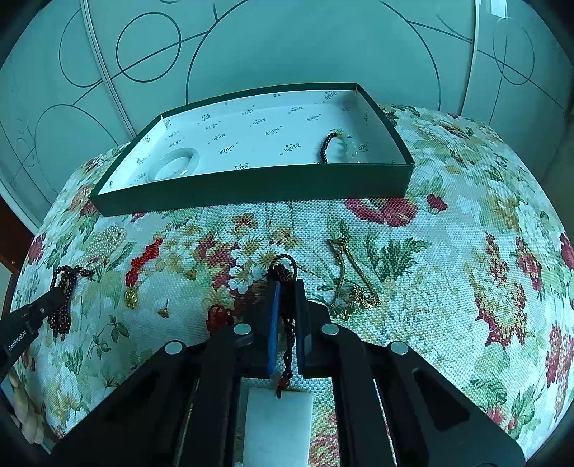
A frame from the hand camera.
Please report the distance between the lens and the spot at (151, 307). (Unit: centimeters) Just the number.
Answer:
13.4
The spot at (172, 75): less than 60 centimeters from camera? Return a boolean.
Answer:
True
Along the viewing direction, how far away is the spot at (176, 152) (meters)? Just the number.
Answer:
0.247
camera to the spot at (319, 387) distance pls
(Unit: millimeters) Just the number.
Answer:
96
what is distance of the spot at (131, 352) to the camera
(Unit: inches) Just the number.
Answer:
4.4
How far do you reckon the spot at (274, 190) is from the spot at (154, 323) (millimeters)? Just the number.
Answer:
136
